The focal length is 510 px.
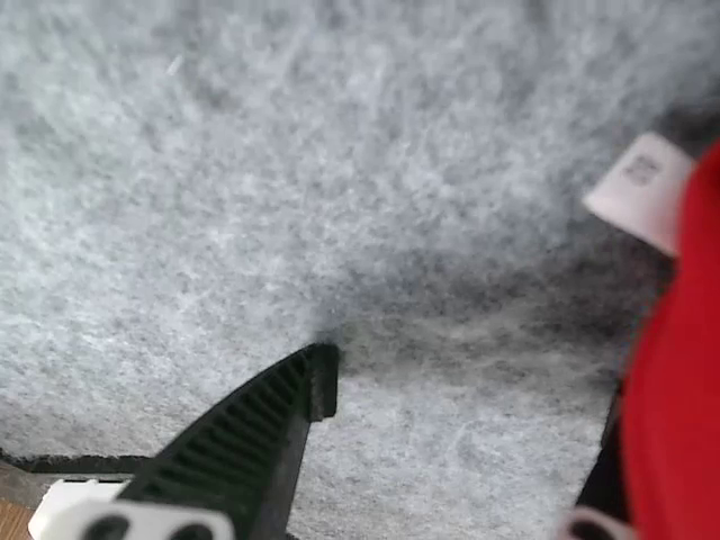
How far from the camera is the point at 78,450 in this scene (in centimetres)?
16.3

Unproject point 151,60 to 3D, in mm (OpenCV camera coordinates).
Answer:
(-29, -28, 69)

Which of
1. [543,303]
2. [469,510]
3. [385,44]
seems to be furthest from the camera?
[469,510]

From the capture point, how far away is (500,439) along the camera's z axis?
0.386 ft

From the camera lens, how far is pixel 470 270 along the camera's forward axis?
0.09 m

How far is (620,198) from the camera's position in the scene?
7.1cm

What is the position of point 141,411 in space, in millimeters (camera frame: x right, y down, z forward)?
(-62, 38, 137)

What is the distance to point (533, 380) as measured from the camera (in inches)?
4.00

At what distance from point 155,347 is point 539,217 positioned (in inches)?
3.43

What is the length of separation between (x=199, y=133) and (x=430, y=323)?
51mm

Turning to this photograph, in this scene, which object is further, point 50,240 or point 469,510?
point 469,510

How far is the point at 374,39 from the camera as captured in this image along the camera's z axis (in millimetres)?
62

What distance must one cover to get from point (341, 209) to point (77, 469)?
14.6cm

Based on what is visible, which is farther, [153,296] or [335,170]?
[153,296]

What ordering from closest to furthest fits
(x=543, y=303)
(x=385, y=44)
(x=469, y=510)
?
(x=385, y=44) < (x=543, y=303) < (x=469, y=510)

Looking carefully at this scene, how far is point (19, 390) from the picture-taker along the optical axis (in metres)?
0.14

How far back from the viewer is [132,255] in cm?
9.5

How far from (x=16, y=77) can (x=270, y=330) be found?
0.06 meters

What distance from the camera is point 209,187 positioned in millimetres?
81

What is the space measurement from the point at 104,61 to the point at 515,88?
5.5 cm

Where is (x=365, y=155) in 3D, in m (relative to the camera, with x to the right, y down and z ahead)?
(-0.001, -0.017, 0.073)

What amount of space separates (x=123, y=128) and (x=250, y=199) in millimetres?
21

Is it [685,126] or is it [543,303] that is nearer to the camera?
[685,126]
